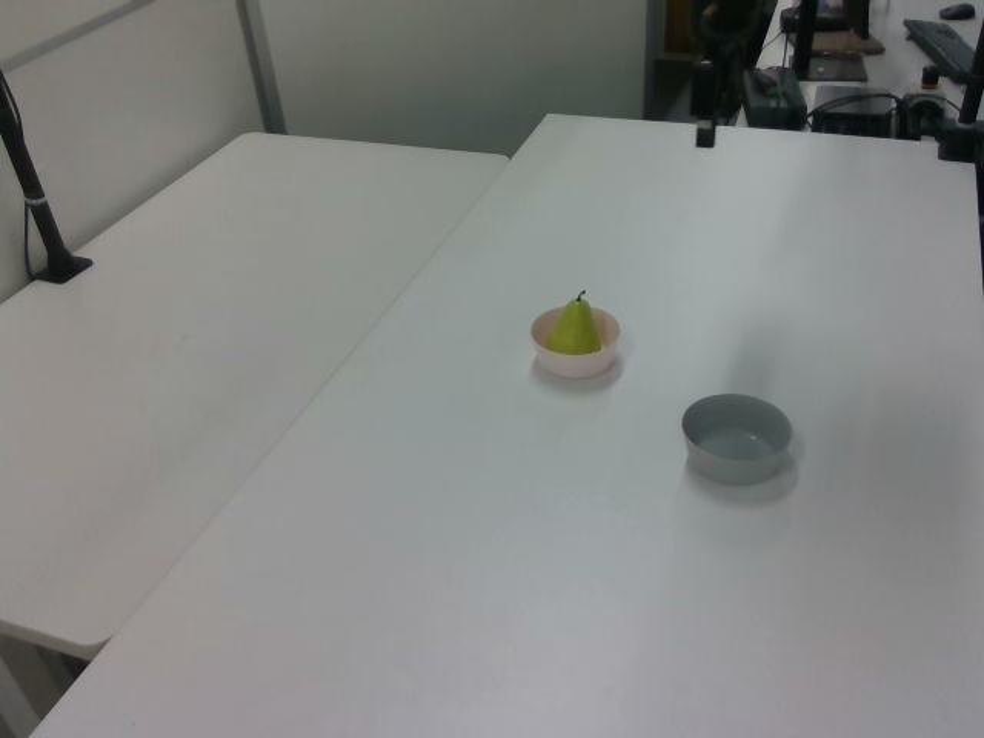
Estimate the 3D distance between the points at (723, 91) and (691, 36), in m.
0.07
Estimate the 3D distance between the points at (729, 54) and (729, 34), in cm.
4.7
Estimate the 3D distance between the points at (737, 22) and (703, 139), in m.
0.13
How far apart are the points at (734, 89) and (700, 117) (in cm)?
11.6
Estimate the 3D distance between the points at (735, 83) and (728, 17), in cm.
12.5
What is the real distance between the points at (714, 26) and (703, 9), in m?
0.02
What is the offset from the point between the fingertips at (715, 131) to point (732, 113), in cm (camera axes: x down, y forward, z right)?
-2.8, 2.3, 2.6
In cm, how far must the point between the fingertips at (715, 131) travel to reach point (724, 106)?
4.5
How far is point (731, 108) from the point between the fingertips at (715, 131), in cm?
4.6
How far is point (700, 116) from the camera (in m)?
1.04
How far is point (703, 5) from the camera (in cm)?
100.7
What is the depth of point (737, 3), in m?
1.00
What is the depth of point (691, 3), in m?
1.02
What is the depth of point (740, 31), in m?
1.01
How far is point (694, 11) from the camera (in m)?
1.02
